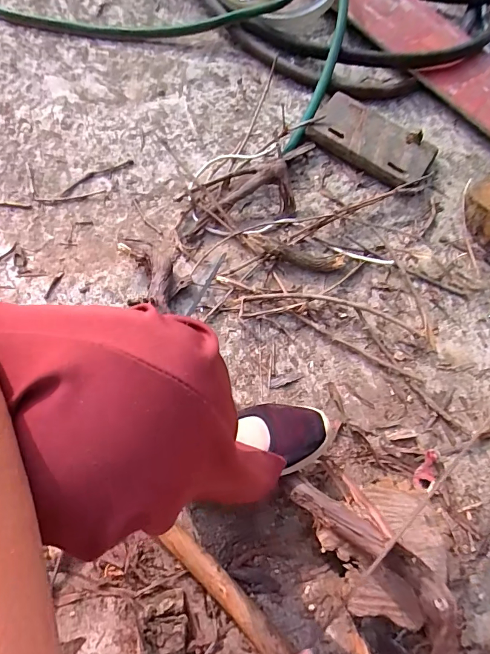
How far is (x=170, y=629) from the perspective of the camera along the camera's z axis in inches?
20.57

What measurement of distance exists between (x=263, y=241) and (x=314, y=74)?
49.9cm

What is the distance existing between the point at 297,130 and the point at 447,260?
0.391 m

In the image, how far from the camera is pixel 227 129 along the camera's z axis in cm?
85.7

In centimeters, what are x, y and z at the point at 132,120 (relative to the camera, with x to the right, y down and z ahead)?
(-23.2, -42.3, 84.3)

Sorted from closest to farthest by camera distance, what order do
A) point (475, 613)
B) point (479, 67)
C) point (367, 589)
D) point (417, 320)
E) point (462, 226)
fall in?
point (367, 589), point (475, 613), point (417, 320), point (462, 226), point (479, 67)

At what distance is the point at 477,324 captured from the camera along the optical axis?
0.724 metres

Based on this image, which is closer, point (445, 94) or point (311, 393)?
point (311, 393)

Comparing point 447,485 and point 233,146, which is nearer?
point 447,485

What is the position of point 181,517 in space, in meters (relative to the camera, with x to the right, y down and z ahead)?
(-0.091, 0.272, 0.587)

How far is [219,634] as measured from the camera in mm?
537

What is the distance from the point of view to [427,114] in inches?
35.91

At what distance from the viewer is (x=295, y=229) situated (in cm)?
76.4

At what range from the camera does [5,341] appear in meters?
0.142

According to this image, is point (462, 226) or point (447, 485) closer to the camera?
point (447, 485)

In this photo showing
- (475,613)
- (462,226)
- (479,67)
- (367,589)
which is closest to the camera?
(367,589)

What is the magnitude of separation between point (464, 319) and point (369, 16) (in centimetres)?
77.0

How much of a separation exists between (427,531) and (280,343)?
0.337 m

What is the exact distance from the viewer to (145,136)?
2.716 ft

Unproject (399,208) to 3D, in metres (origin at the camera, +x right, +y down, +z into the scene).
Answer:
(0.308, -0.236, 0.818)

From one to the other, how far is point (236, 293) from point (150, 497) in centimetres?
58.1

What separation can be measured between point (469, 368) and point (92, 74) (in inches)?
37.25

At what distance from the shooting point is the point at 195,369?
0.510 ft
